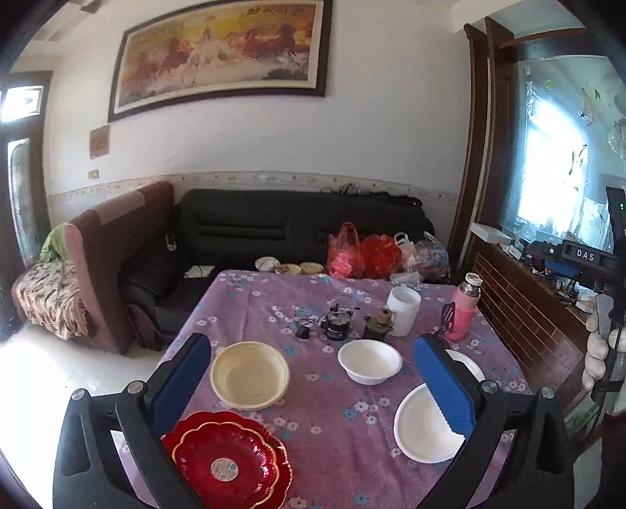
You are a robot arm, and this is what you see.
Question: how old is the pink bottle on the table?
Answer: can't tell from the photo

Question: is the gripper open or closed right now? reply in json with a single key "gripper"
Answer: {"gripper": "open"}

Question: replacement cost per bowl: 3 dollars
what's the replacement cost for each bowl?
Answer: 3 dollars

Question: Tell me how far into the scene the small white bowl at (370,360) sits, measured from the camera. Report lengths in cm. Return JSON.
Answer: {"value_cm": 48.2}

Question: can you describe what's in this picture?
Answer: a gripper reaches toward a table with a purple floral cloth holding bowls, plates and other items, in a living room with sofas and a framed picture of horses on the wall.

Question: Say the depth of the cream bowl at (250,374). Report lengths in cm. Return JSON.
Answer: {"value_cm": 43.8}

